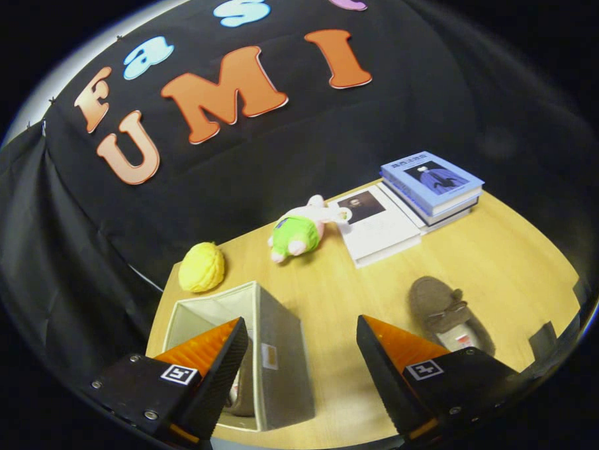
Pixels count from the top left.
<question>How far would I have to move to get from the yellow ball @ (202, 267) to the white book @ (377, 226) in a straight line?
a. 3159 millimetres
b. 891 millimetres
c. 1678 millimetres
d. 473 millimetres</question>
<answer>d</answer>
<question>Does the open fabric box @ (275, 335) fall at a range of less than 150 millimetres from the camera?
a. No
b. Yes</question>
<answer>a</answer>
<question>How far into the scene is the spot at pixel (445, 223), counting from the camera?
a. 429 millimetres
b. 682 millimetres
c. 1720 millimetres
d. 1083 millimetres</question>
<answer>a</answer>
<question>In the actual world, the open fabric box @ (275, 335) is how far from the plush toy @ (301, 228)?
a. 415 millimetres
b. 278 millimetres</question>
<answer>b</answer>
